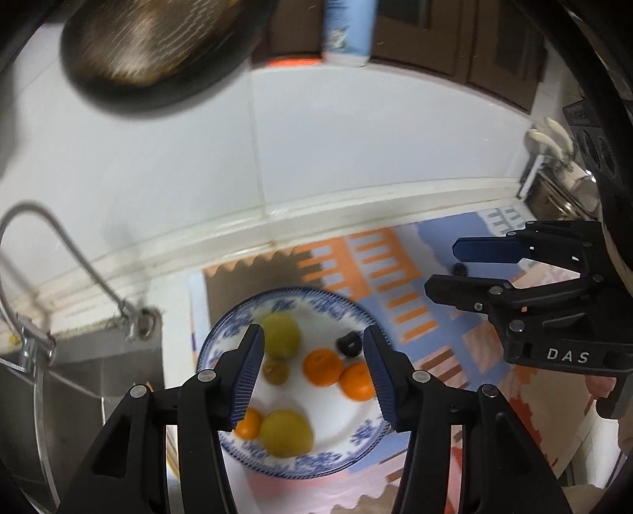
[request] Depth reading at point [228, 185] in cm?
[reply] 28.0 cm
[request] Please report the distance between the lens and point [482, 231]. (in cm)
[reply] 39.7 cm
[request] Range to point [442, 132] in cm?
[reply] 31.1 cm
[request] Which is farther away in this picture, point [317, 454] or point [208, 246]?
[reply] point [208, 246]
[request] How far is point [296, 378] from me, looking through this camera in cm?
[reply] 23.5 cm
[request] What's the distance to point [454, 319] from the camera position in cm?
[reply] 28.2 cm
[request] Measure point [317, 454] to point [296, 378], straight line. (in cm)
[reply] 8.4 cm
